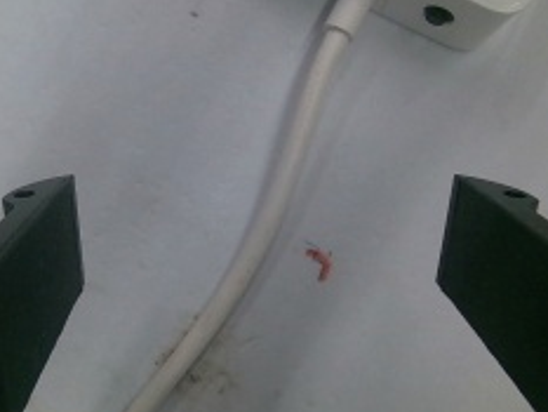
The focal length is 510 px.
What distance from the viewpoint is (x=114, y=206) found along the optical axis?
0.167 metres

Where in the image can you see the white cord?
(259, 238)

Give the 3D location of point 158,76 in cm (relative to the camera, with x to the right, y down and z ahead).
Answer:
(-3.9, -4.4, 17.0)

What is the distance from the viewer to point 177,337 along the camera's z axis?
16.6 centimetres

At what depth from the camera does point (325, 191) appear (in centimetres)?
17.0

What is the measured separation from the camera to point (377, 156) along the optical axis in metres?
0.172

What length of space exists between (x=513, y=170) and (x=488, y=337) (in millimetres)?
90

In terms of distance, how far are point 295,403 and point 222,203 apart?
69mm

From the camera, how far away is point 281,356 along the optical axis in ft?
0.548

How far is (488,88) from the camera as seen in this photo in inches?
6.85

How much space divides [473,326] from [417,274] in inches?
2.60

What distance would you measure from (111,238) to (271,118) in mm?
67

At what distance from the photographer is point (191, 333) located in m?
0.165

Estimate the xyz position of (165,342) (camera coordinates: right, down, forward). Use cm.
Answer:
(-3.6, 4.5, 16.6)

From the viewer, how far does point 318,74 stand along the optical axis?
0.164 metres
